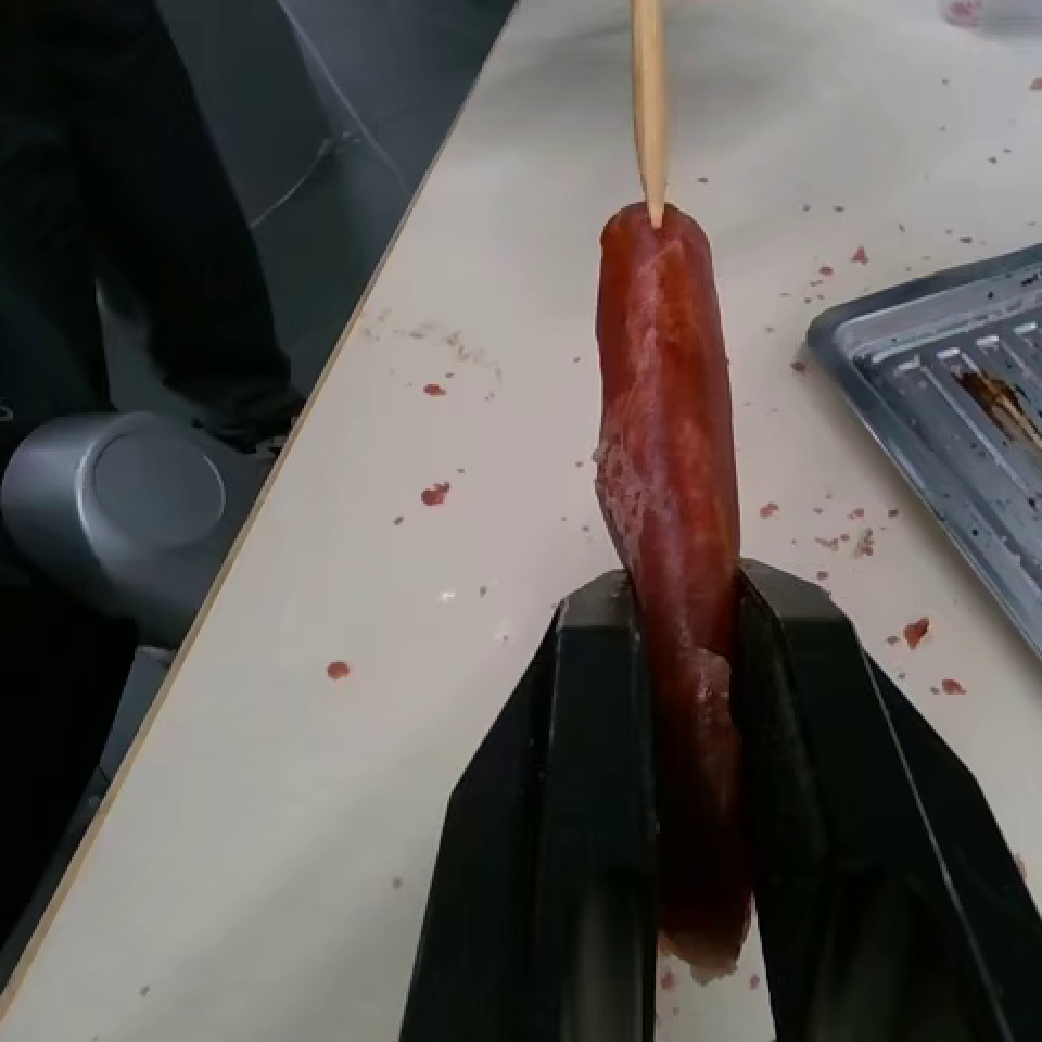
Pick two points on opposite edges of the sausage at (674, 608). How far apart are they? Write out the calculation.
Actual size ≈ 8.6 cm
Opposite edges: (646, 208), (701, 968)
Size in pixels = √((701 - 646)² + (968 - 208)²) = 762 px
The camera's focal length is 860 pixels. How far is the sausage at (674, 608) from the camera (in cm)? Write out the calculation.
Distance = focal length · actual size / size in pixels = 860 · 8.6 / 762 = 9.7 cm
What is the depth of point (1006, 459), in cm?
20.8
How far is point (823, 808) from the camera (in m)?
0.060
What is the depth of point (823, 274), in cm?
25.4
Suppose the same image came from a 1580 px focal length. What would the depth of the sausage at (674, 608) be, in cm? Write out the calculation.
Distance = focal length · actual size / size in pixels = 1580 · 8.6 / 762 = 17.8 cm
